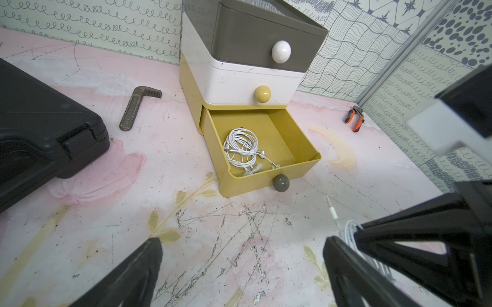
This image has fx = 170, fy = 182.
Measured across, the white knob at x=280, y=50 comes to 28 millimeters.
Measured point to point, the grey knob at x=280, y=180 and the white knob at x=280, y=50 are 189 millimeters apart.
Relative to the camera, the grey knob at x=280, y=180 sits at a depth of 290 millimeters.
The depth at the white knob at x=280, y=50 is 253 millimeters.
